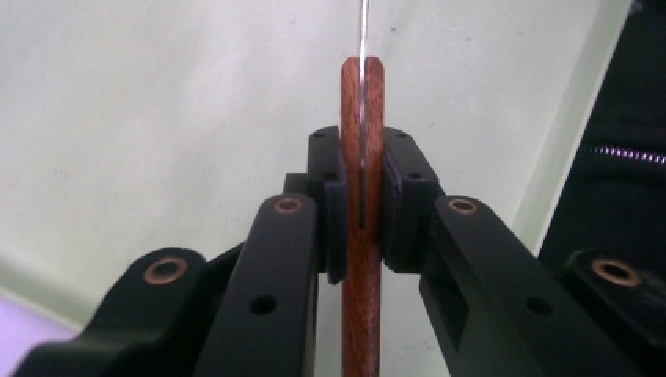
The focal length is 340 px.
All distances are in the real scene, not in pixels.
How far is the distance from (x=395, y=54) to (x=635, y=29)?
14.4 cm

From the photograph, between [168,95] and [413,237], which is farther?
[168,95]

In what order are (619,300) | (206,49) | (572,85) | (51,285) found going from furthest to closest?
(572,85), (206,49), (51,285), (619,300)

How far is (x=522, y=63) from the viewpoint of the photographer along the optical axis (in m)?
0.185

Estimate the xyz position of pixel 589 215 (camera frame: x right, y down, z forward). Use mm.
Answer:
(133, 14, 175)

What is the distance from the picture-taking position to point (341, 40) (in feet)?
0.547

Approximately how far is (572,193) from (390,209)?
0.471ft

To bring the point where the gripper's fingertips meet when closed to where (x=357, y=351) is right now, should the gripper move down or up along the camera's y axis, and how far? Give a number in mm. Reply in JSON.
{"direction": "down", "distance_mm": 51}

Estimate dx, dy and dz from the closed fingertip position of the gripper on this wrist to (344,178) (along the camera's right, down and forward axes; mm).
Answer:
(-2, 2, -25)

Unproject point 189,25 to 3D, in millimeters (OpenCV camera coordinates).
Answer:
(-65, -74, 153)

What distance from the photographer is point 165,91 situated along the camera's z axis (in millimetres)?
147

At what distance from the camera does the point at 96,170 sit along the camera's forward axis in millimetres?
137

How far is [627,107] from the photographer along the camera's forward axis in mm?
178

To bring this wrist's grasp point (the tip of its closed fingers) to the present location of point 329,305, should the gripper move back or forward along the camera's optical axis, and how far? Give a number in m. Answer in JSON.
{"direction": "forward", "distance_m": 0.039}

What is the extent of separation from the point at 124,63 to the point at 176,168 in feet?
0.168

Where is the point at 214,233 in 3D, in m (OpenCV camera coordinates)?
(-0.050, 0.019, 0.142)

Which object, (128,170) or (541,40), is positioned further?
(541,40)

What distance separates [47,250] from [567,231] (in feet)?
0.780

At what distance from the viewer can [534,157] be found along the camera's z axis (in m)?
0.178

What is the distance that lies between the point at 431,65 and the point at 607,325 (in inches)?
5.78

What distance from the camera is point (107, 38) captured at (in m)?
0.146

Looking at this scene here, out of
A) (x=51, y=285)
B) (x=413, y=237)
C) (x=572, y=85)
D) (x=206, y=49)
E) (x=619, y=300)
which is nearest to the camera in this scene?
(x=619, y=300)

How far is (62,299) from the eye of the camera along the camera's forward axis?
126 mm

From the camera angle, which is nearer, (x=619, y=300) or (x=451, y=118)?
(x=619, y=300)

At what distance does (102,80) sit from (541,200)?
20.9 cm

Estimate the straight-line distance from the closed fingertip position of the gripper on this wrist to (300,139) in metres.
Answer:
0.055

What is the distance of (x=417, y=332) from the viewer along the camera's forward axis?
0.153 meters
